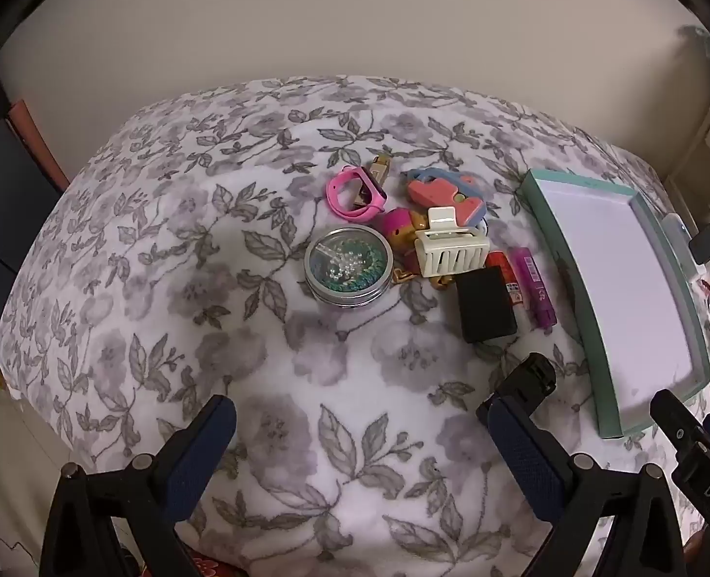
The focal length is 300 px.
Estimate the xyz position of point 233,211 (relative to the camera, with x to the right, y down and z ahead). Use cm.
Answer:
(-13.2, -8.6, 30.2)

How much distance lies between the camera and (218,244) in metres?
0.282

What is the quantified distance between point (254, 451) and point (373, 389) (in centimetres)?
10.2

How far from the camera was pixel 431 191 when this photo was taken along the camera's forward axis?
25.0 cm

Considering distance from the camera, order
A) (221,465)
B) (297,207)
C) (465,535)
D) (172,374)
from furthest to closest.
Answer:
(297,207)
(172,374)
(221,465)
(465,535)

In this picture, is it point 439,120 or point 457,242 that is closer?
point 457,242

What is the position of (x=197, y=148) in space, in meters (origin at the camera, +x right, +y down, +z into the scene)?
(-0.241, -0.219, 0.378)

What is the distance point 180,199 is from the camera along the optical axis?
31.6 centimetres

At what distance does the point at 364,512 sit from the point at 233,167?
395mm

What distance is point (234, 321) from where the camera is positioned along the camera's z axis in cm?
24.1

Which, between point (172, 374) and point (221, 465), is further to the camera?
point (172, 374)

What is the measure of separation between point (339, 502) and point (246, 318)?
0.537 ft

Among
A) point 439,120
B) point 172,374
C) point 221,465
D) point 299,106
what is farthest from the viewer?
point 299,106

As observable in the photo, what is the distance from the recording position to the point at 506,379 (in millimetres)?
185

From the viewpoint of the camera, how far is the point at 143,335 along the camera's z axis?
23.8 cm

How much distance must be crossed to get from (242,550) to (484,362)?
0.244 m

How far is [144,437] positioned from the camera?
0.628 feet

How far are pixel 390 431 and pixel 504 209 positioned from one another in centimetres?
25.0

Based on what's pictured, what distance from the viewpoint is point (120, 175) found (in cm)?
38.4

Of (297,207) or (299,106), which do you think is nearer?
(297,207)

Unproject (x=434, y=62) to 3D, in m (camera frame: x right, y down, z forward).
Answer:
(0.138, -0.406, 0.408)

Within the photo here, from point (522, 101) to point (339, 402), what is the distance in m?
0.577

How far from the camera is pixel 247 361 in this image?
0.734 feet
